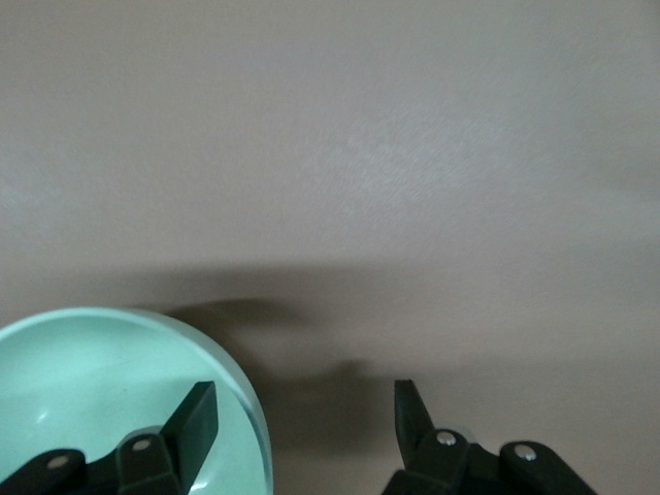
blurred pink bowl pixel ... Not found.
